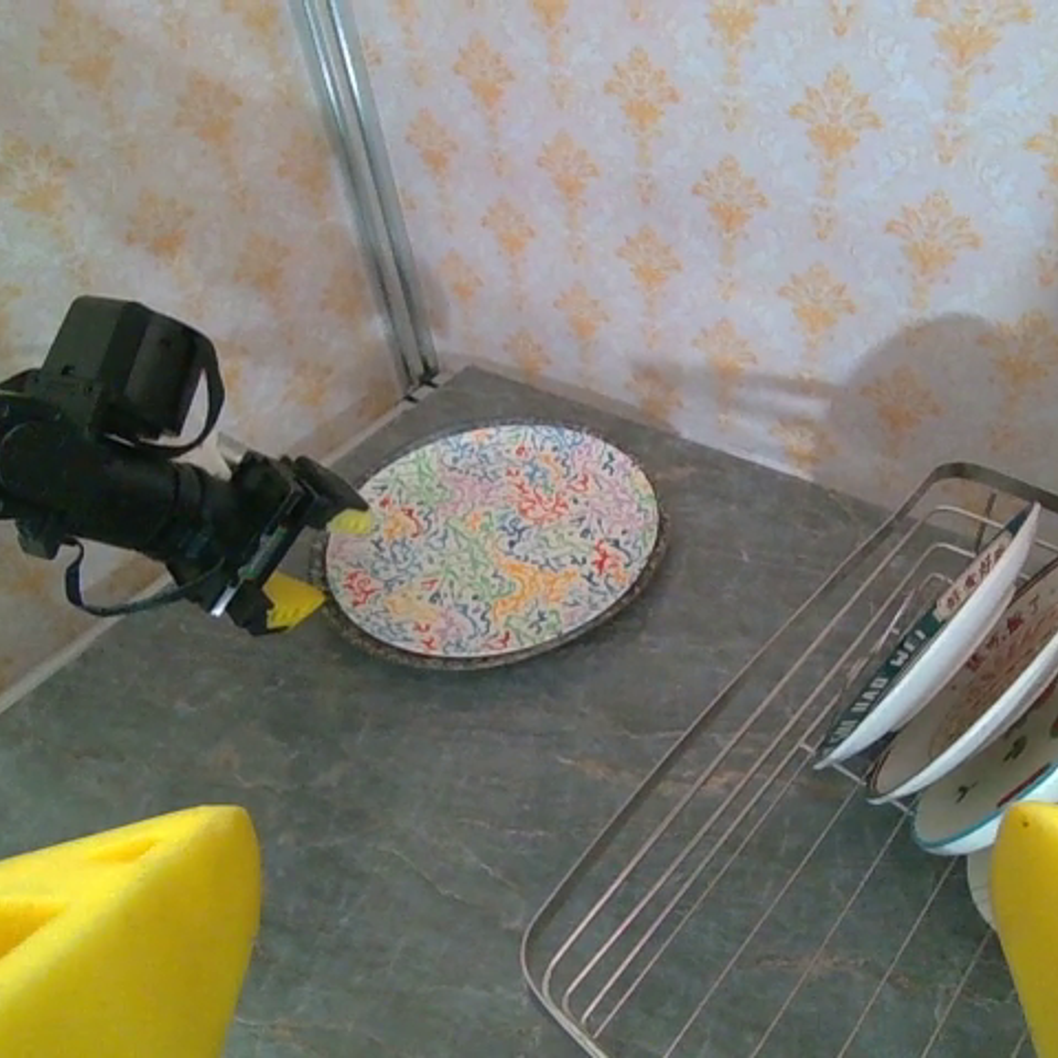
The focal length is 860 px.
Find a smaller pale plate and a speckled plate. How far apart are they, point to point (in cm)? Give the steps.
Smaller pale plate: pixel (918, 666), depth ≈ 37.8 cm
Speckled plate: pixel (516, 534), depth ≈ 66.0 cm
Gap in the image plane ≈ 21.7 cm
Depth gap = 66.0 - 37.8 = 28.2 cm
Total distance = √(gap in the image plane² + depth gap²) = √(21.7² + 28.2²) = 35.6 cm
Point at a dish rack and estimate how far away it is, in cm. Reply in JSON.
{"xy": [752, 913], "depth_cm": 45.5}
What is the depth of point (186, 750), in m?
0.558
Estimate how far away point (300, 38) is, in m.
0.691
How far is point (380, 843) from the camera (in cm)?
50.0
